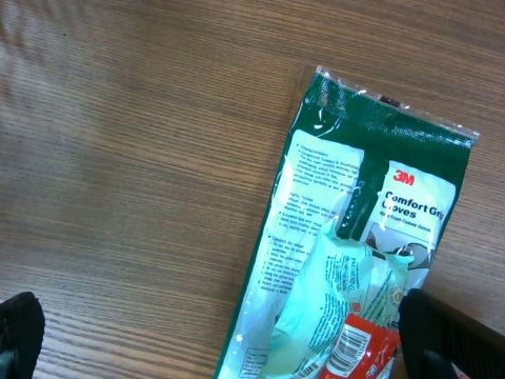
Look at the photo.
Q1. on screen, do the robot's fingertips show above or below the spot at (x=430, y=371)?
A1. above

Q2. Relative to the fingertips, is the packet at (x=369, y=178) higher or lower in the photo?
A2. higher

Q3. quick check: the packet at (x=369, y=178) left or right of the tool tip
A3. right

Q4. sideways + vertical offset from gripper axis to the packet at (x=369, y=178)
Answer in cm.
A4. 10.6 to the right, 2.6 down

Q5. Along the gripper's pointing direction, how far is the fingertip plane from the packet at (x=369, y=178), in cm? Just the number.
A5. 15.0

